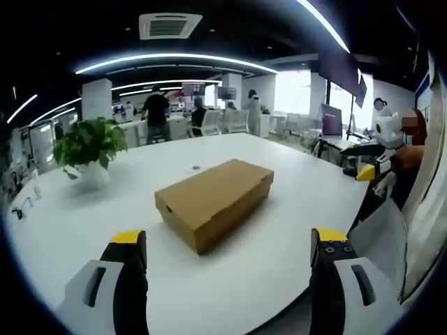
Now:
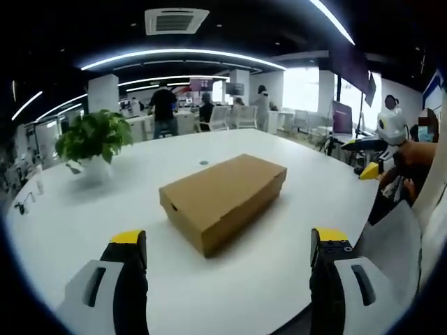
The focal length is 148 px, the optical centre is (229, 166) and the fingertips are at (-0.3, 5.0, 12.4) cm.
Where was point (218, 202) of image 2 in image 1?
[209, 204]
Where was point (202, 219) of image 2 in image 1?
[194, 219]
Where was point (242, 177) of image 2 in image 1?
[231, 181]
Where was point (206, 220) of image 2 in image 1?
[198, 220]
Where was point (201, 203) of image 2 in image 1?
[193, 205]
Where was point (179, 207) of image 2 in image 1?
[173, 209]
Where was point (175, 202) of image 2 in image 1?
[170, 204]
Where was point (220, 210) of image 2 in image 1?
[211, 210]
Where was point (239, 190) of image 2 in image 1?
[228, 193]
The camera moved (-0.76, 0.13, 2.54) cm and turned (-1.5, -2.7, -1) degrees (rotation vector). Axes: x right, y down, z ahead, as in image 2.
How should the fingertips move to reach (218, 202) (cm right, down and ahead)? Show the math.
In image 1: (209, 204)
Lens distortion: small
Corrected for the turn = (209, 204) rotated by (1.5, 2.7, 1) degrees = (216, 199)
Parallax in y = 199 - 202 = -3 px, too small to triangulate
Depth ≈ 26.0 cm
Right of the camera ≈ -1.8 cm
Down from the camera ≈ 6.6 cm
Offset = (right, down, depth) - fingertips = (-1.8, 6.6, 26.0) - (-0.3, 5.0, 12.4) = (-1.5, 1.6, 13.6) cm
Would closing now pinch that exact spot? no
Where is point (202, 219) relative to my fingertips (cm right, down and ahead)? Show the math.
In image 1: (194, 219)
Lens distortion: small
Corrected for the turn = (194, 219) rotated by (1.5, 2.7, 1) degrees = (201, 214)
Parallax in y = 214 - 219 = -5 px, too small to triangulate
Depth ≈ 22.1 cm
Right of the camera ≈ -4.1 cm
Down from the camera ≈ 8.4 cm
Offset = (right, down, depth) - fingertips = (-4.1, 8.4, 22.1) - (-0.3, 5.0, 12.4) = (-3.8, 3.4, 9.7) cm
Would closing now pinch that exact spot? no
